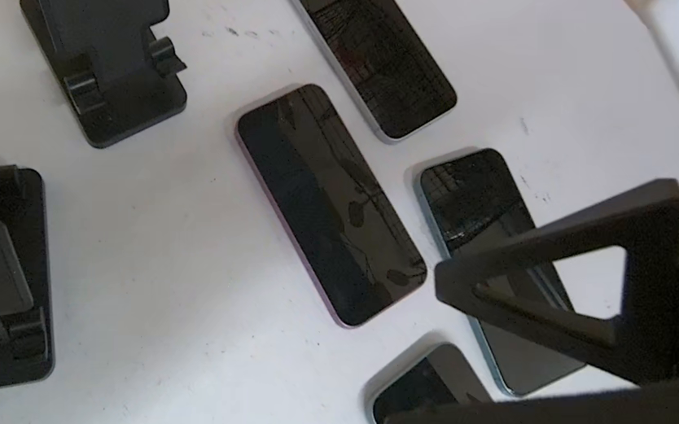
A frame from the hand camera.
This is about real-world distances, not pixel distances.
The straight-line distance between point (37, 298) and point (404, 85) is 28 cm.
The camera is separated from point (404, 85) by 40 cm.
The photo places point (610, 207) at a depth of 19 cm.
